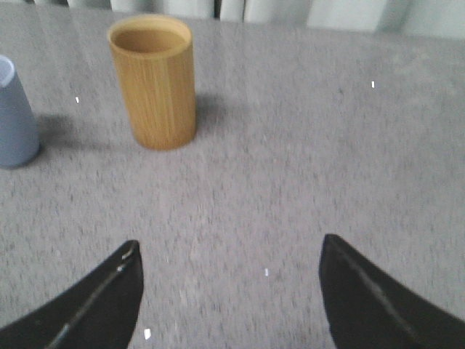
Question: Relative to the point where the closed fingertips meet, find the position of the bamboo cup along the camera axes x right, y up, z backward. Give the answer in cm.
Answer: (-8.7, 16.0, -26.6)

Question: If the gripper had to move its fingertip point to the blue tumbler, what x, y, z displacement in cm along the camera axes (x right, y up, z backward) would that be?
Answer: (-21.8, 7.2, -25.0)

